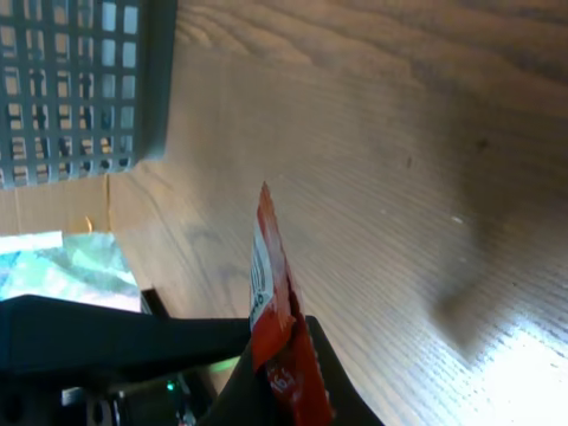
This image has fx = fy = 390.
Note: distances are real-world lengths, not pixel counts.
1. For the log: distance between the spot at column 169, row 283 and the spot at column 207, row 276?
15.2 cm
2. What distance is the spot at column 399, row 150 from the camera at?
19.9 cm
3. Let me know the depth of the spot at column 66, row 184.
85.0 cm
4. If I'm looking through this camera, how far away is the spot at column 94, row 405?
12.8 cm
